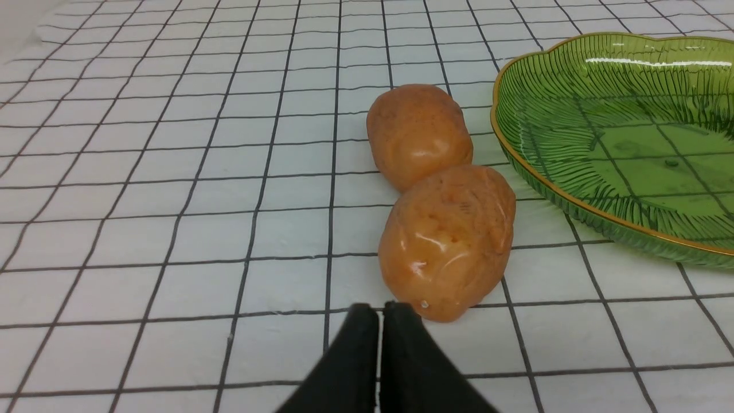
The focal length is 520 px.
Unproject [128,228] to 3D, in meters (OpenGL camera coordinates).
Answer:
(-0.149, -0.010, -0.322)

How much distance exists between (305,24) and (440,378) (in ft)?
1.72

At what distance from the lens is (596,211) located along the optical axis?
0.26 metres

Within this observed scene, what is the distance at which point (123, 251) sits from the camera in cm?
30.7

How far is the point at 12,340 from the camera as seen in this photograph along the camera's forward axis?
0.862ft

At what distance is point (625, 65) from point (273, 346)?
0.34 meters

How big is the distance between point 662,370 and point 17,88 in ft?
1.74

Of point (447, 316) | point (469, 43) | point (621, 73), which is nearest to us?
point (447, 316)

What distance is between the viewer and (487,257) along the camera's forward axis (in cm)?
23.1

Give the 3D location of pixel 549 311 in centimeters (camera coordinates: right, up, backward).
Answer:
(9.2, -5.0, -26.6)

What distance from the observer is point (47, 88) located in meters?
0.46

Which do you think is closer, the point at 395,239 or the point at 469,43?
the point at 395,239

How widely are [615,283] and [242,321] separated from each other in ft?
0.65

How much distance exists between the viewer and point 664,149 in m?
0.36

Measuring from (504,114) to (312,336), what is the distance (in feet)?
0.66

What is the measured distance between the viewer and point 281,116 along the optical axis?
0.41 metres

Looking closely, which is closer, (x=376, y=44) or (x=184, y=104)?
(x=184, y=104)

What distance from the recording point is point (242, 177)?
1.174ft

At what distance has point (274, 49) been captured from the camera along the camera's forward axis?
0.51 m

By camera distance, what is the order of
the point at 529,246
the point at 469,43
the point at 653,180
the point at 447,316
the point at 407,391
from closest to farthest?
the point at 407,391 < the point at 447,316 < the point at 529,246 < the point at 653,180 < the point at 469,43

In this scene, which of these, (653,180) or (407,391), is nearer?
(407,391)

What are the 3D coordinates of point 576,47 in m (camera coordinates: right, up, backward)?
(0.161, 0.129, -0.403)

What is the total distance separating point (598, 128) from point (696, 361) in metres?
0.19
